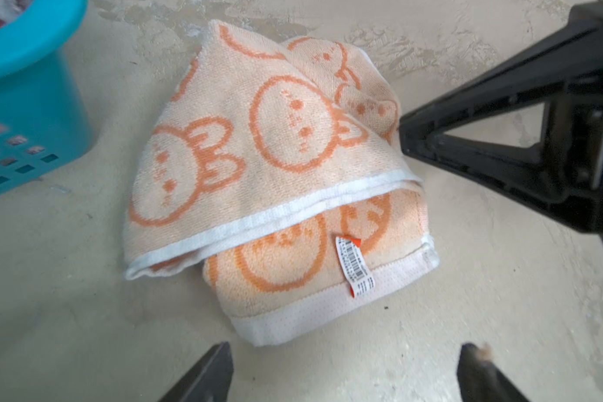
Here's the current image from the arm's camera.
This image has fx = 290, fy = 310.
camera-to-teal basket distance: 126 mm
depth of the orange print towel: 146 mm
the orange print towel width estimate: 186 mm
